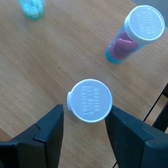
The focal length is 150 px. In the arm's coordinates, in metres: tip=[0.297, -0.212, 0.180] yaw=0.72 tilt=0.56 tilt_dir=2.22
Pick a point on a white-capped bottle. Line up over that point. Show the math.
White-capped bottle: at (90, 100)
Going straight down, the gripper lands at: (86, 110)
Gap right in the image ~ -0.001 m
Gap up in the image ~ 0.005 m
Image right, in the arm's axes = (cos(yaw), sin(yaw)) = (cos(0.72), sin(0.72)) = (0.752, 0.659)
Image up, in the arm's axes = (-sin(yaw), cos(yaw)) = (-0.659, 0.752)
Move = gap right * image right + gap up * image up = -0.001 * (0.752, 0.659) + 0.005 * (-0.659, 0.752) = (-0.004, 0.003) m
Goal = tip + move = (0.297, -0.212) + (-0.004, 0.003) = (0.293, -0.209) m
Distance to move = sqrt((-0.004)**2 + 0.003**2) = 0.005 m
Lined up already (within 0.02 m)? 0.005 < 0.02, so yes
